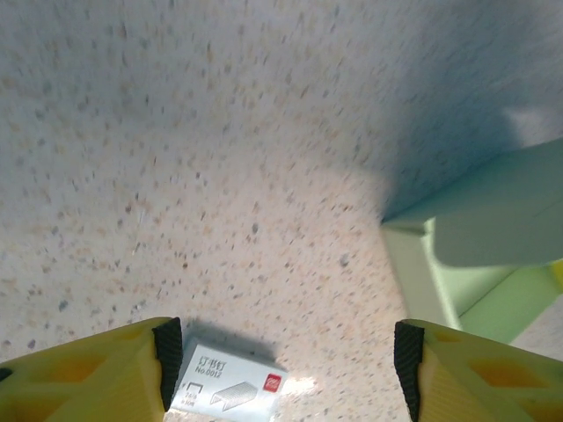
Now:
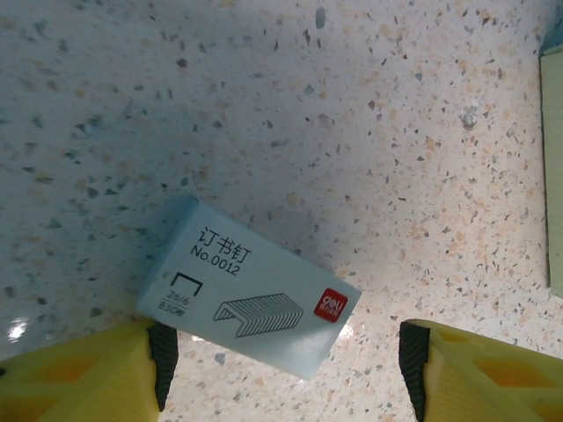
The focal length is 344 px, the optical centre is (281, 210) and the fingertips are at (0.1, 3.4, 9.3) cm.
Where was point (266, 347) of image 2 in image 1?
[240, 414]
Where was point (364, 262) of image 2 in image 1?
[292, 352]
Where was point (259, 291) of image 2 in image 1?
[232, 383]
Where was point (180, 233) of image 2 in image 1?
[189, 362]
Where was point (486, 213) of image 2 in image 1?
[362, 311]
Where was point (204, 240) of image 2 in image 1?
[201, 363]
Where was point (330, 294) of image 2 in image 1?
[271, 377]
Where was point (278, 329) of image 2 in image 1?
[245, 402]
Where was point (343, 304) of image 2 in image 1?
[279, 381]
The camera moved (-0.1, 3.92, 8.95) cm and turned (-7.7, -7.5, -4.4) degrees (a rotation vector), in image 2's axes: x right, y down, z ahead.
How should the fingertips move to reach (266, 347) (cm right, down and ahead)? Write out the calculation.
Same point in image 1: (240, 414)
Lens distortion: small
With the camera's turn undone = (240, 414) rotated by (7.7, 7.5, 4.4) degrees = (274, 353)
Shift in x = 274 - 266 = 8 px, too small to triangulate
Estimated depth ≈ 9.4 cm
Right of the camera = (x - centre x) × depth / focal length = (266 - 281) × 9.4 / 344 = -0.4 cm
Down from the camera = (y - centre y) × depth / focal length = (347 - 210) × 9.4 / 344 = 3.7 cm
From the fingertips = (right, down, depth) - fingertips = (-0.4, 3.7, 9.4) - (0.1, 3.4, 9.3) = (-0.5, 0.3, 0.1) cm
Would closing now pinch that exact spot? yes
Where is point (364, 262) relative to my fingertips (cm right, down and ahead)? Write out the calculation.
Same point in image 1: (292, 352)
Lens distortion: small
With the camera's turn undone = (292, 352) rotated by (7.7, 7.5, 4.4) degrees = (327, 304)
Shift in y = 304 - 262 = 42 px
Pixels from centre = 304 - 210 = 94 px
Depth = (focal length × move down - pixels from centre × move ahead) / shift = (344 × 3.92 - 94 × 8.95) / 42 = (1348.48 - 841.3) / 42 = 507.18 / 42 = 12.1 cm
Right of the camera = (x - centre x) × depth / focal length = (364 - 281) × 12.1 / 344 = 2.9 cm
Down from the camera = (y - centre y) × depth / focal length = (262 - 210) × 12.1 / 344 = 1.8 cm
From the fingertips = (right, down, depth) - fingertips = (2.9, 1.8, 12.1) - (0.1, 3.4, 9.3) = (2.8, -1.6, 2.8) cm
Would closing now pinch that exact spot? no
